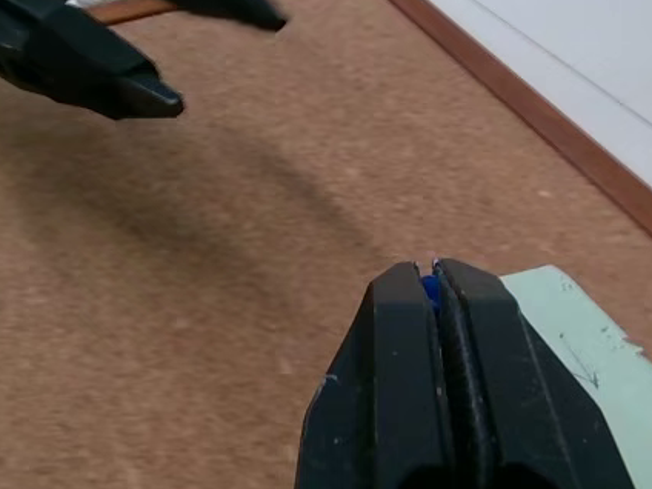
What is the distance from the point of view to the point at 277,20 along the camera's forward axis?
17.2cm

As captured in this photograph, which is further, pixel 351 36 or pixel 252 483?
pixel 351 36

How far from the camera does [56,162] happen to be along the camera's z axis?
234 millimetres

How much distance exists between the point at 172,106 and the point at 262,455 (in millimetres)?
94

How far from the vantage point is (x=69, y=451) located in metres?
0.17

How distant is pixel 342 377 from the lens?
7.1cm

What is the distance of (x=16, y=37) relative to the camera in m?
0.15

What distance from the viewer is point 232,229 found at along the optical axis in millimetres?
214

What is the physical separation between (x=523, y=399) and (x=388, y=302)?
0.02 metres

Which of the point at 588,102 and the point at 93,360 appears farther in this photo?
the point at 588,102

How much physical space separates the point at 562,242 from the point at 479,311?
0.15m

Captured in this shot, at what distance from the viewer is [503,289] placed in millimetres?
80

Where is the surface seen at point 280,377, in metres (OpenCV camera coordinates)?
(-0.013, 0.039, 0.179)

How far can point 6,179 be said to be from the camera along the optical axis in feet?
0.75

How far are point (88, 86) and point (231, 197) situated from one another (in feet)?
0.25

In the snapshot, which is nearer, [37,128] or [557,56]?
[37,128]

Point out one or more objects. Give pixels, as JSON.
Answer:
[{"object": "green note", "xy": [606, 374]}]

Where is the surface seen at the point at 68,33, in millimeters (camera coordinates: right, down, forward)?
(-62, -51, 147)
